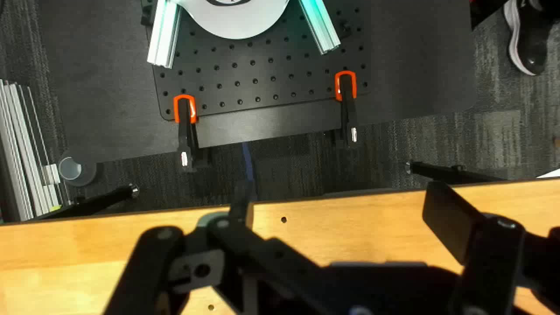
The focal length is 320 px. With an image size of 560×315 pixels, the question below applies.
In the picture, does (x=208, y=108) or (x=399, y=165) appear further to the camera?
(x=399, y=165)

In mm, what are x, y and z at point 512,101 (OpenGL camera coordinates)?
(858, 215, -1198)

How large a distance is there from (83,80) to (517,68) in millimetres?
1380

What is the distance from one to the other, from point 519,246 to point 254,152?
114.1 centimetres

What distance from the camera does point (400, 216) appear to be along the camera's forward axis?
1.567 ft

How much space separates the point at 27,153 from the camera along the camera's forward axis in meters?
1.199

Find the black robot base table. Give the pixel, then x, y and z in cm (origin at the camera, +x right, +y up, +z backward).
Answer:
(262, 127), at (-2.7, 4.5, -45.7)

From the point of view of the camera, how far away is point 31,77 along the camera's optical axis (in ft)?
3.991

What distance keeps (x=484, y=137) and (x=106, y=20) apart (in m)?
1.270

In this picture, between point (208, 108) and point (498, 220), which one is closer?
point (498, 220)

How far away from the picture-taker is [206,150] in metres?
0.475

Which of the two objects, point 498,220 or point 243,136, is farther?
point 243,136

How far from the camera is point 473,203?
464 mm

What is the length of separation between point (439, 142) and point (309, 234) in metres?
0.937

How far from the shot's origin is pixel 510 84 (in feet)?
3.911

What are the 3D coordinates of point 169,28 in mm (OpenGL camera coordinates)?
(-149, 173, -425)

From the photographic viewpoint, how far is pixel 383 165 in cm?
122.5

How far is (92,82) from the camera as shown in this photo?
455 mm
